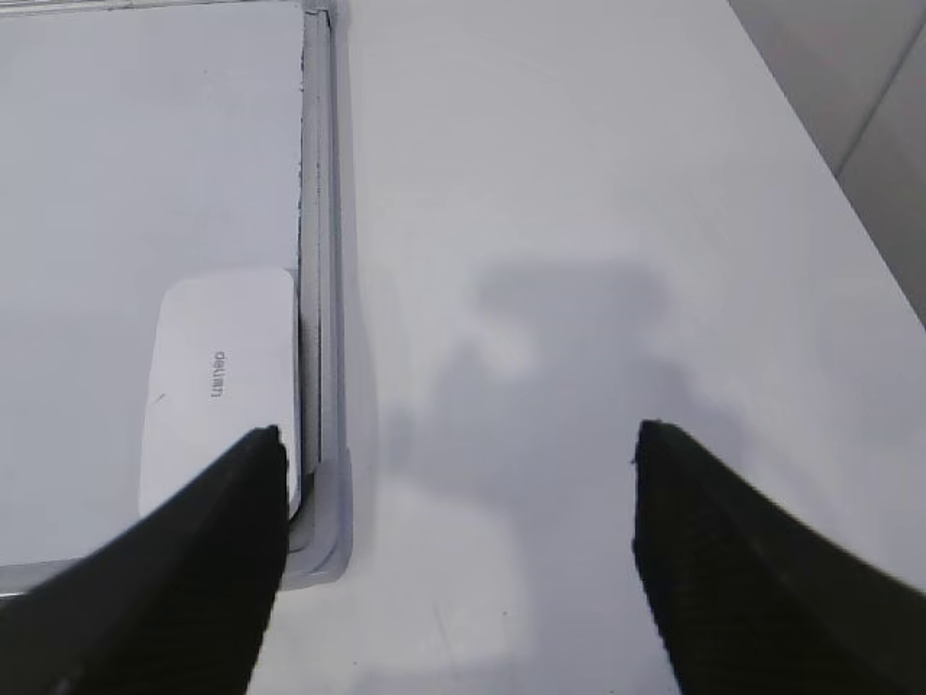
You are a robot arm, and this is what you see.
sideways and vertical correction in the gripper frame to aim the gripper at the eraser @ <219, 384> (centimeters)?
10.0 cm to the left, 7.8 cm down
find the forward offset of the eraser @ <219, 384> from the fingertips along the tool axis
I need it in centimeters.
17.0 cm
